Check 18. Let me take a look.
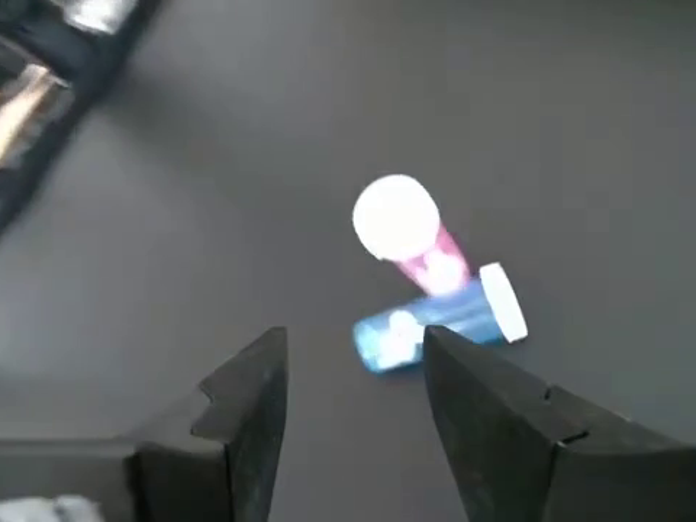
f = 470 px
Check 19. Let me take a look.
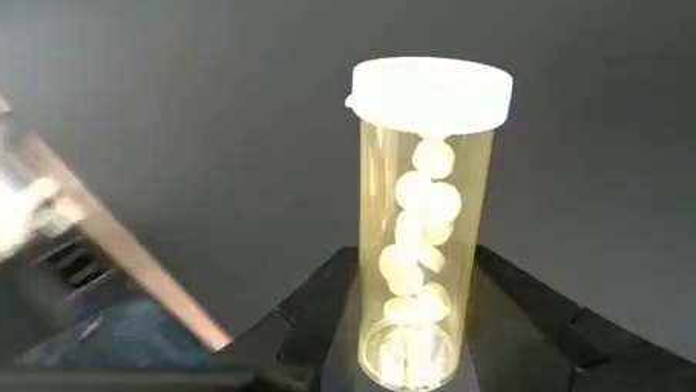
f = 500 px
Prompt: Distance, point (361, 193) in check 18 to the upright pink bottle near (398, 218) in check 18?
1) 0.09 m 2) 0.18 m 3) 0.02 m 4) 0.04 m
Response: 1

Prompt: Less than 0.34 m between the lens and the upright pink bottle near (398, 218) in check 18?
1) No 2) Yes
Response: 2

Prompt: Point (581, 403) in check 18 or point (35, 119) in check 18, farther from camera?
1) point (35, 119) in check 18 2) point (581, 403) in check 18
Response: 1

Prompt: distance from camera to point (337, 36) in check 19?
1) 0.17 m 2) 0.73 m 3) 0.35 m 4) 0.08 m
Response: 1

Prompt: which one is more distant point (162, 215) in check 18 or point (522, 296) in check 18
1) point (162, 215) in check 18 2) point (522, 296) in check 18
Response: 1

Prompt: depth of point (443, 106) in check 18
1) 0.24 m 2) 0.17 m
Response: 1

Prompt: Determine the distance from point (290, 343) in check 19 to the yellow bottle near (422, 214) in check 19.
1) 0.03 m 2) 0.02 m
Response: 1

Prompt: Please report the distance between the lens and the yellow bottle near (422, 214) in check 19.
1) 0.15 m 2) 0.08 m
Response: 2

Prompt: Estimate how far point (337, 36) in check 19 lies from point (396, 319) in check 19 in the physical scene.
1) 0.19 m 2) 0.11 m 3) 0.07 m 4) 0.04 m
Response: 2

